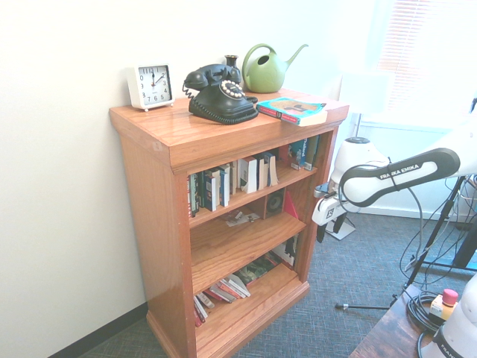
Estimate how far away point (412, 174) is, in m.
0.63
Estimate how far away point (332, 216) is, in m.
0.90
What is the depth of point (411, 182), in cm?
63.9
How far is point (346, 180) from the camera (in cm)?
73.4
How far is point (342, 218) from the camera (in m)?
0.97
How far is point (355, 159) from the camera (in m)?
0.80
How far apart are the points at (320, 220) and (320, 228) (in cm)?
7.5
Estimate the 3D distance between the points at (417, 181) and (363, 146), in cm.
18.5
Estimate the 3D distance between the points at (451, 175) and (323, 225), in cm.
38.1
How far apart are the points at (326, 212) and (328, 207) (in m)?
0.02
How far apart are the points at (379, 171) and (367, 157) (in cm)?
11.8
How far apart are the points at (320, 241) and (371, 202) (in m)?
0.29
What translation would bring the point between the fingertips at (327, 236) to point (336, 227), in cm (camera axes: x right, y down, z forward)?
3.4, -2.6, 1.2
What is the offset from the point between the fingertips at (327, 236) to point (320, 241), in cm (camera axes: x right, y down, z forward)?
-3.2, 1.0, -3.5
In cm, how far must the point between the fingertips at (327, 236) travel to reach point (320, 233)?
6.7
